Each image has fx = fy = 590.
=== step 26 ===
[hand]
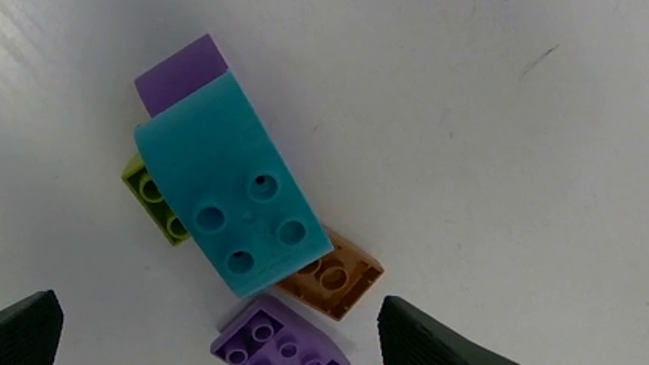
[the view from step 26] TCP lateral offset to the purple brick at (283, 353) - right: 24 mm
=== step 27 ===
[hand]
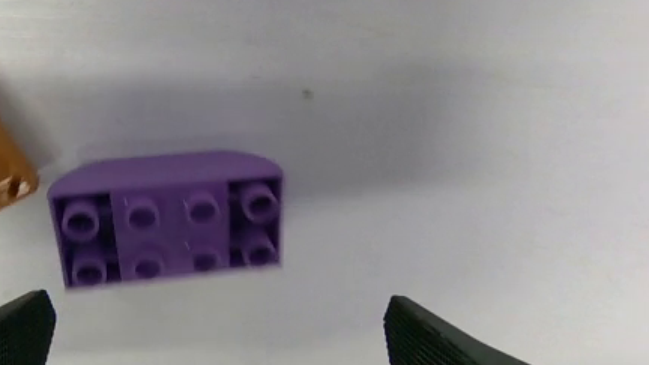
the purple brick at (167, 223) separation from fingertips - 28 mm
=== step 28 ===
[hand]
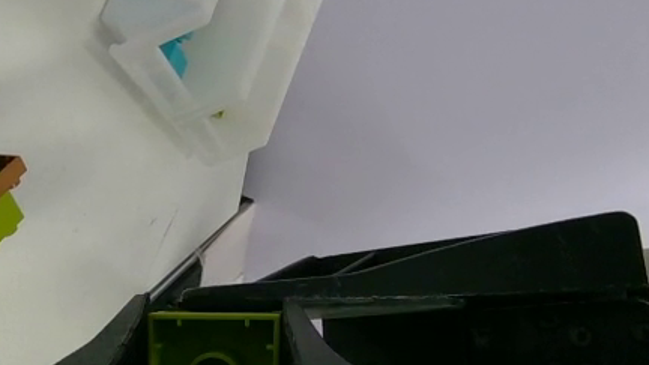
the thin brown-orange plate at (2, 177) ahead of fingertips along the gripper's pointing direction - 124 mm
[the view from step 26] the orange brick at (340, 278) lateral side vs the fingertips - right
